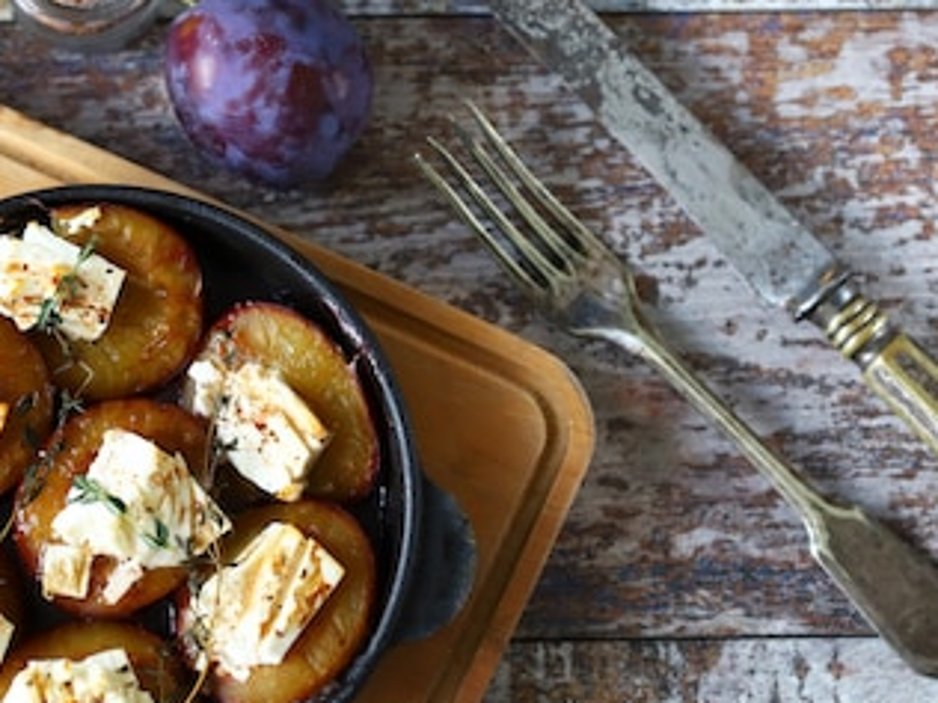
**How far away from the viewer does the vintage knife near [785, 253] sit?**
It's about 25.0 inches away.

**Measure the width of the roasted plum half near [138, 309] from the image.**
Something like 1.7 inches.

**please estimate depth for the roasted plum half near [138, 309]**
That's 22.9 inches.

